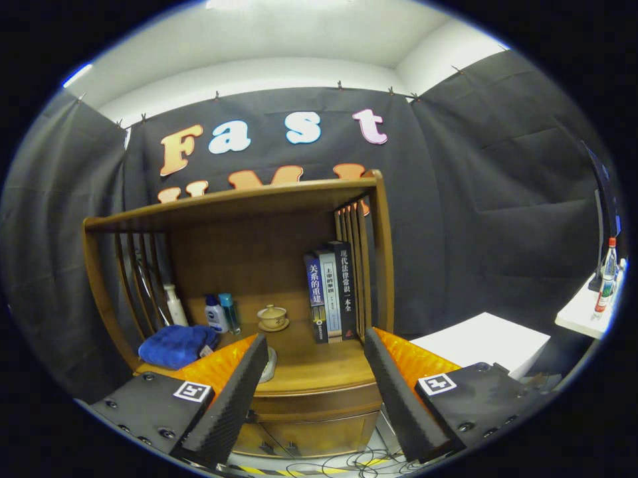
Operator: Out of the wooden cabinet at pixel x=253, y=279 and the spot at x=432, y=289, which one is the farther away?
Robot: the spot at x=432, y=289
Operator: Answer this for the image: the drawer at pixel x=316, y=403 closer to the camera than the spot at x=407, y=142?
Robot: yes
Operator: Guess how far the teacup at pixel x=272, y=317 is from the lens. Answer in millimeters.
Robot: 580 mm
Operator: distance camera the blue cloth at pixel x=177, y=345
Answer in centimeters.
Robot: 37.4 cm
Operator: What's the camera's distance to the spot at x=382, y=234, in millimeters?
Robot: 322 mm
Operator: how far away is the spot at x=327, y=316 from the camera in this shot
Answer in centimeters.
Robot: 49.2 cm
